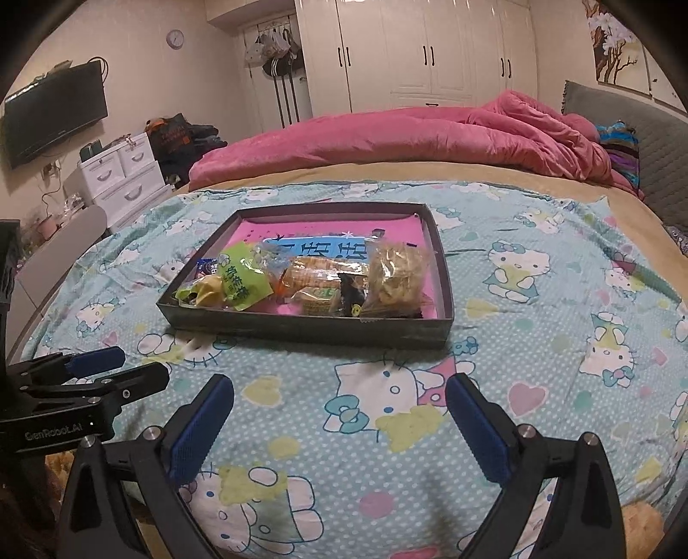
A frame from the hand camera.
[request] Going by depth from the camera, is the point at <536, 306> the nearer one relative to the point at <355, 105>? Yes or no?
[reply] yes
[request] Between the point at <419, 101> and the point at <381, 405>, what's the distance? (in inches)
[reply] 108.9
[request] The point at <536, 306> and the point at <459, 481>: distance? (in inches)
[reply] 7.7
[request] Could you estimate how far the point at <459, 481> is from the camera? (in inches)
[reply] 5.1
